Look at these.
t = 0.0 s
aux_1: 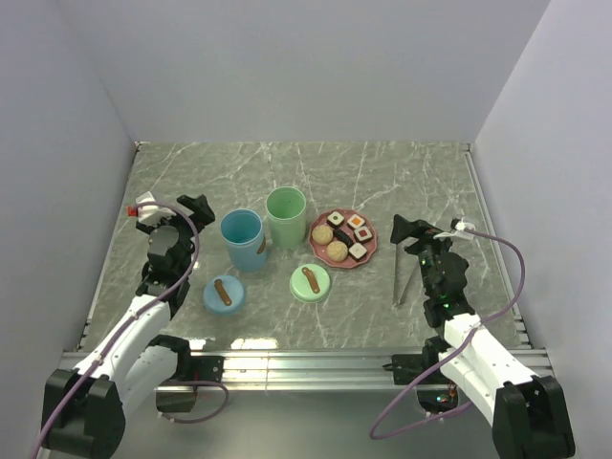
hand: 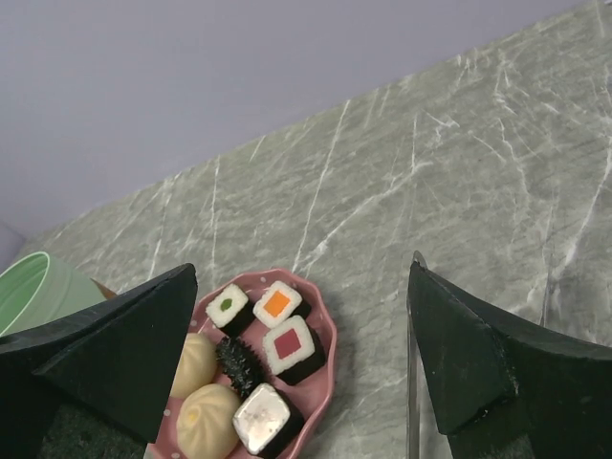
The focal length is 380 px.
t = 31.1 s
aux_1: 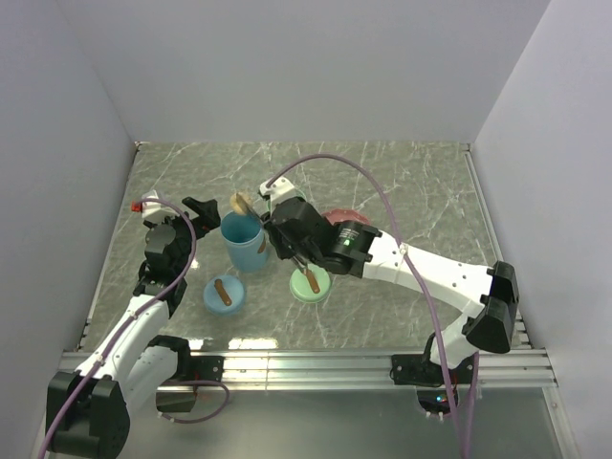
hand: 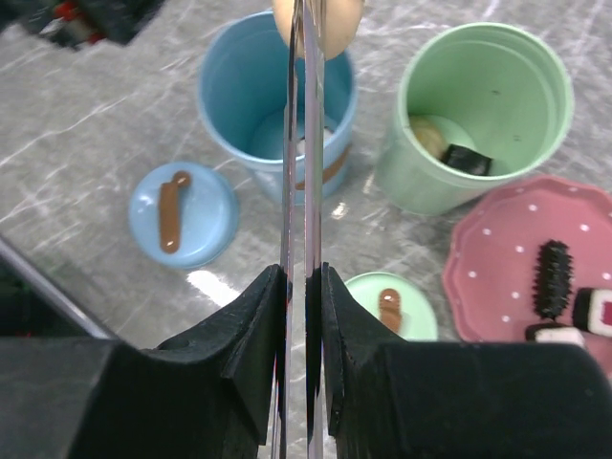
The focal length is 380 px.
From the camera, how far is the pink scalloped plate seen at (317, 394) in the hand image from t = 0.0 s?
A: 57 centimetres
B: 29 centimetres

B

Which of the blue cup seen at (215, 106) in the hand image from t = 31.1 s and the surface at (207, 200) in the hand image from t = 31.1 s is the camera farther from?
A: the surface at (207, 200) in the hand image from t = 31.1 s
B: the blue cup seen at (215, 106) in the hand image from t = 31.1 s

A

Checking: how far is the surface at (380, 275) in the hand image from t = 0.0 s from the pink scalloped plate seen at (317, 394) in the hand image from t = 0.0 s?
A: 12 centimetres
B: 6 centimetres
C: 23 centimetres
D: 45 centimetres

A

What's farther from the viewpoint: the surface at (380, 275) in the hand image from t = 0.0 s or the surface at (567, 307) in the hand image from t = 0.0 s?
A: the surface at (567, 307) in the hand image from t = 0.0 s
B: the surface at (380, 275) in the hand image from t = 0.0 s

B

